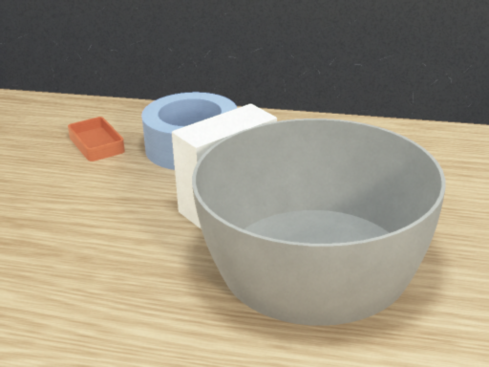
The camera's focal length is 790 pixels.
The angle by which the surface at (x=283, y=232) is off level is 0 degrees.
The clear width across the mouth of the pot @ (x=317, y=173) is 21.7 centimeters.
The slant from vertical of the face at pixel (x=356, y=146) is 7 degrees.
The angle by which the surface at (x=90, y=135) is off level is 1 degree.
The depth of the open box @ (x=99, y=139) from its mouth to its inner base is 1.4 centimeters.
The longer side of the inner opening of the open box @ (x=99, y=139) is 7.5 centimeters.
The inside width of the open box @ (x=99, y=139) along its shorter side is 4.2 centimeters.
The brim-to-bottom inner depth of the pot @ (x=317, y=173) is 9.5 centimeters.
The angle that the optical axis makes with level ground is 31 degrees.
